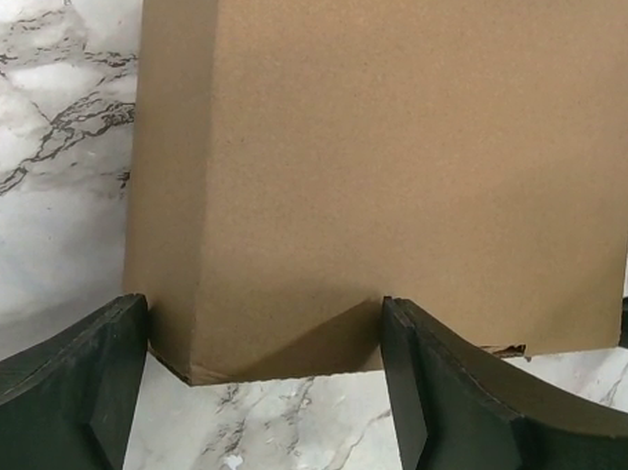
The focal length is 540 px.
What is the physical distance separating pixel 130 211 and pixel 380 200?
0.257 feet

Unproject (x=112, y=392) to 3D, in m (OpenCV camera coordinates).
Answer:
(-0.045, 0.035, 0.117)

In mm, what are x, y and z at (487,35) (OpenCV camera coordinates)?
(53, -61, 169)

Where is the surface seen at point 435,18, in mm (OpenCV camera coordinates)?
(35, -63, 158)

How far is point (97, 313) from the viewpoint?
125 mm

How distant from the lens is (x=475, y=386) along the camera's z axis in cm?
8.7

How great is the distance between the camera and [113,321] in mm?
120

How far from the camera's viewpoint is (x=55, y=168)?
159 mm

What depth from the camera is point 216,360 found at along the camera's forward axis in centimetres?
13.2

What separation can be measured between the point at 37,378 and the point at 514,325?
15.0cm

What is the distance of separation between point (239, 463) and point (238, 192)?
0.118 metres

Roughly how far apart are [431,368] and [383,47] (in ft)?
0.296

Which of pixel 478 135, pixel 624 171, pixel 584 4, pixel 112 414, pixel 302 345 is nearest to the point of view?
pixel 112 414

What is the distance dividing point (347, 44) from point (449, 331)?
0.079m

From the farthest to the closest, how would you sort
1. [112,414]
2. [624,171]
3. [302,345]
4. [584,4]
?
[624,171], [584,4], [302,345], [112,414]

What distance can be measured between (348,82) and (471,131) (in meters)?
0.046

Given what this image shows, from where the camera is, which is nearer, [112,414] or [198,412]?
[112,414]

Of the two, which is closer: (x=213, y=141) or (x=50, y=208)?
(x=213, y=141)

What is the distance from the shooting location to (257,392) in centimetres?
20.2

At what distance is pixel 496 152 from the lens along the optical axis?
174 millimetres

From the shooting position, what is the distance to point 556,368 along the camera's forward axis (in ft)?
1.004

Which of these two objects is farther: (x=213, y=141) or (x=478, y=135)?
(x=478, y=135)

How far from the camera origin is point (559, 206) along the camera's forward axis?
0.629 feet
